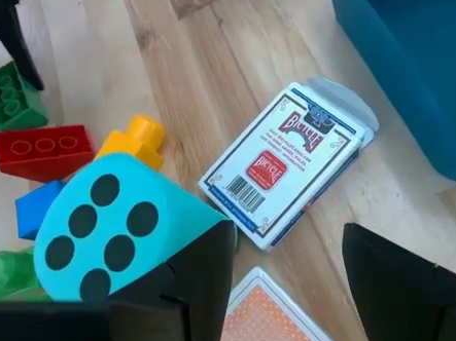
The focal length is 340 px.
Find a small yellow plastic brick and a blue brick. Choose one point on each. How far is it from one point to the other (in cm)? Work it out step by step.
Small yellow plastic brick: pixel (137, 142), depth ~ 23.7 cm
Blue brick: pixel (32, 203), depth ~ 24.2 cm
Offset across the image ~ 9.1 cm
Depth offset = 24.2 - 23.7 = 0.5 cm
Distance = sqrt(offset across the image**2 + depth offset**2) = sqrt(9.1**2 + 0.5**2) = 9.1 cm
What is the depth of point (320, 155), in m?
0.210
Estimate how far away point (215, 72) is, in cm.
27.4
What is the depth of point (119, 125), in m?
0.283
